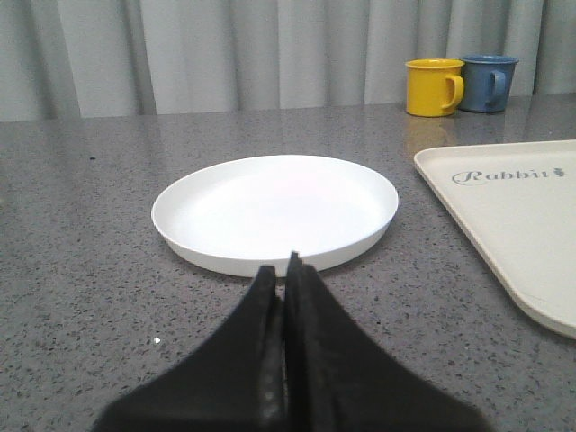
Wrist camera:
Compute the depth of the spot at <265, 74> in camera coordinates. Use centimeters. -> 69.8 centimeters
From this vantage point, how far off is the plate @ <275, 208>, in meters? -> 0.370 meters
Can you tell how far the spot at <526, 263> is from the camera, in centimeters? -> 27.1 centimeters
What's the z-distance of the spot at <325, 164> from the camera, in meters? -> 0.417 meters
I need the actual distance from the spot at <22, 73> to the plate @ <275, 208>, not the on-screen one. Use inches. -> 21.2 inches
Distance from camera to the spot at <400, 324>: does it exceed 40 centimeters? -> no
